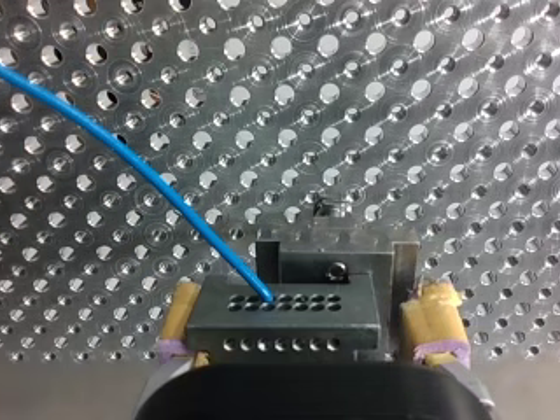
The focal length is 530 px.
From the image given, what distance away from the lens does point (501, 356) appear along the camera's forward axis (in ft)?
0.974

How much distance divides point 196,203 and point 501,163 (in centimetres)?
14.9

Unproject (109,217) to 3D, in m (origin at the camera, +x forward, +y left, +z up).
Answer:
(0.275, 0.087, -0.004)

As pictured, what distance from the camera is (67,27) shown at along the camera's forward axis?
23.5cm

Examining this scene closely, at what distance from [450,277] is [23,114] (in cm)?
22.5

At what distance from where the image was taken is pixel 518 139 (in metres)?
0.239

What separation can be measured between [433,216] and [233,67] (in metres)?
0.120

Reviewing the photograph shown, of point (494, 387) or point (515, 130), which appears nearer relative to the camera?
point (515, 130)

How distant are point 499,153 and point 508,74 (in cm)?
3.6

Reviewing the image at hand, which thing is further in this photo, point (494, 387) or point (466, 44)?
point (494, 387)

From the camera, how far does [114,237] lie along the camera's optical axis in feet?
0.919

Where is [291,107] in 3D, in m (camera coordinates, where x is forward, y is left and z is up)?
(0.243, -0.005, 0.047)

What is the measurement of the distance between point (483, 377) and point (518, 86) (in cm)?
17.2

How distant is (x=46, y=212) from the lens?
27.5cm

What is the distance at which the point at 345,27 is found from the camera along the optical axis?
0.226 m

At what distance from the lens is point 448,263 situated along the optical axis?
0.891 ft

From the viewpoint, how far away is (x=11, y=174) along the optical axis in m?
0.266

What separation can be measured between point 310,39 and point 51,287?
19.2cm

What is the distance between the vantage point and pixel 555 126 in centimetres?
23.5

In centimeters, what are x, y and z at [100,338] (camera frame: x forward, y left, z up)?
(31.0, 10.3, -7.5)
